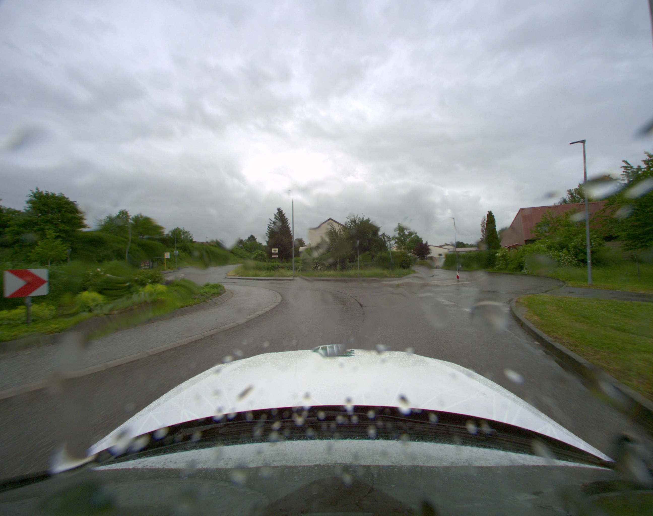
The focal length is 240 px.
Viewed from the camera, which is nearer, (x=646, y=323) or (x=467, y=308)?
(x=646, y=323)

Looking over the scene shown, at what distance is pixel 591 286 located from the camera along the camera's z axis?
42.5 ft

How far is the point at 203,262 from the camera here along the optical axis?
70.7 meters

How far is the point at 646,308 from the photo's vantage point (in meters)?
6.84

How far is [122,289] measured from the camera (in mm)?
8152

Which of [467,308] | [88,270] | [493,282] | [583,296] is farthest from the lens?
[493,282]

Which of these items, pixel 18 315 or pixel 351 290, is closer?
pixel 18 315

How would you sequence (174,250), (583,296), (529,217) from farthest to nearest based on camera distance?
1. (174,250)
2. (529,217)
3. (583,296)

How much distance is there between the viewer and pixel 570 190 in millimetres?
78699

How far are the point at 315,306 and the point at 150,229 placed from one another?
180 feet

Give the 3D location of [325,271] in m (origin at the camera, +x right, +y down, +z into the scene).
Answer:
(-0.56, 1.47, 23.47)

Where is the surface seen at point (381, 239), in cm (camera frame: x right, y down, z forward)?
(720, -239, 3492)

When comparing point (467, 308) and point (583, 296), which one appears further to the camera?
point (583, 296)

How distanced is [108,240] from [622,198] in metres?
58.8

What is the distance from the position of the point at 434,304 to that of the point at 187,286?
9.87m

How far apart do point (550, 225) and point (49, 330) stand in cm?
3557

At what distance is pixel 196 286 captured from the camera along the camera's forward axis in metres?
10.9

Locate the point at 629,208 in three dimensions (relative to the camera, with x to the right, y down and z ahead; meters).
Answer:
(18.06, -2.87, 14.78)

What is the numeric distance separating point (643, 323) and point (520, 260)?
77.5 feet

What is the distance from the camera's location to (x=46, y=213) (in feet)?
101

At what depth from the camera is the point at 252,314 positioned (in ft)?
21.2

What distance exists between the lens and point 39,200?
30.1 meters

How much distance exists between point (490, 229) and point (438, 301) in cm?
2848
